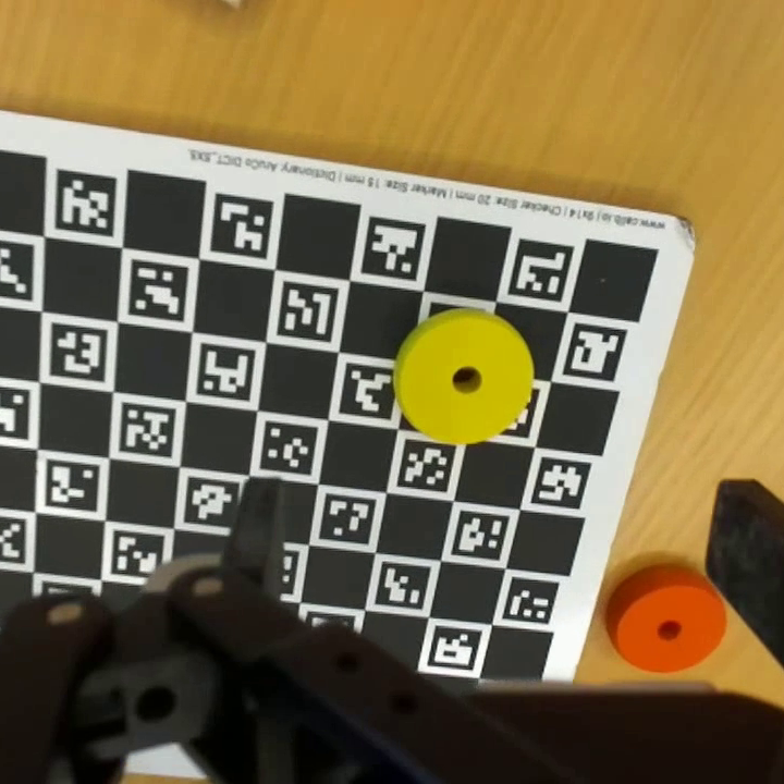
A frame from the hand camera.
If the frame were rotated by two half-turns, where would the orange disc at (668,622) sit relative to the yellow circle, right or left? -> Right.
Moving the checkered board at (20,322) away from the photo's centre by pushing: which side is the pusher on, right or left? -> Right.
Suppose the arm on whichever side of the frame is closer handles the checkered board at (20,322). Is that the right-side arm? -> No.
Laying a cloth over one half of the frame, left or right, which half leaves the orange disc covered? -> Right.
